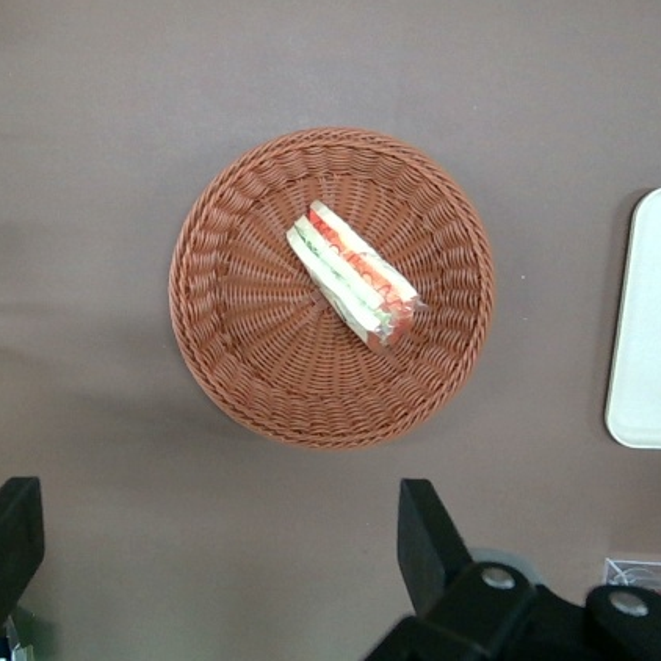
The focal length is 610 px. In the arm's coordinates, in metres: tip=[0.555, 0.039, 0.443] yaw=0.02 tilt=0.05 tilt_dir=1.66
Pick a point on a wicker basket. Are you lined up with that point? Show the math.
Wicker basket: at (235, 317)
Where the gripper would land: (257, 297)
Offset right in the image ≈ -0.021 m
Offset up in the image ≈ -0.019 m
Image right, in the arm's axes = (cos(yaw), sin(yaw)) = (cos(0.02), sin(0.02)) = (1.000, 0.020)
Image up, in the arm's axes = (-sin(yaw), cos(yaw)) = (-0.020, 1.000)
Move = offset right · image right + offset up · image up = -0.021 · (1.000, 0.020) + (-0.019) · (-0.020, 1.000) = (-0.021, -0.019) m
Target = tip + move = (0.555, 0.039) + (-0.021, -0.019) = (0.534, 0.020) m
Distance to move = √((-0.021)² + (-0.019)²) = 0.028 m
Lined up (within 0.02 m)? 0.028 ≥ 0.02, so no
